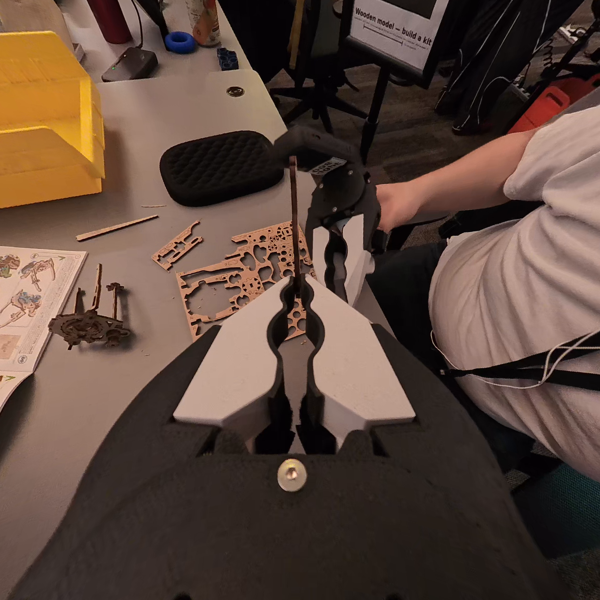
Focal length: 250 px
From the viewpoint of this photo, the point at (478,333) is 35.7 centimeters away.
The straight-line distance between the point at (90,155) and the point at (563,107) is 220.0 centimeters.
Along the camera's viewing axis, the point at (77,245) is 33.5 centimeters out.
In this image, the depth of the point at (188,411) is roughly 6.6 centimeters.
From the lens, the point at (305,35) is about 98.3 centimeters away.
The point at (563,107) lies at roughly 138.4 centimeters from the camera.
